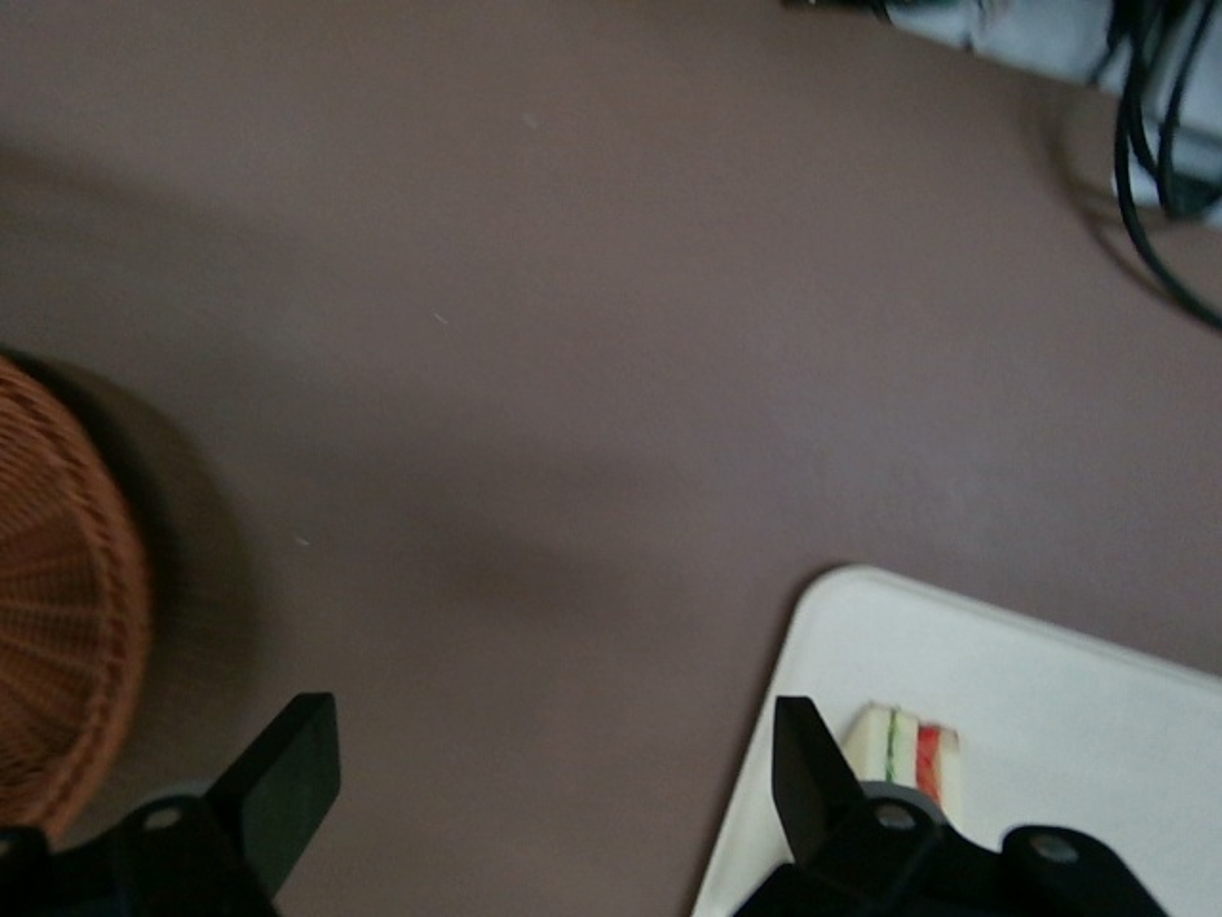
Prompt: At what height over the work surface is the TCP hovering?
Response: The drop is 23.0 cm.

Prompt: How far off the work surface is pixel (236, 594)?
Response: It's 0.0 cm up.

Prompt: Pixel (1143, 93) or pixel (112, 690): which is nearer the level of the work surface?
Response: It's pixel (1143, 93).

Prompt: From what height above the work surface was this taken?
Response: The camera is at 39.1 cm.

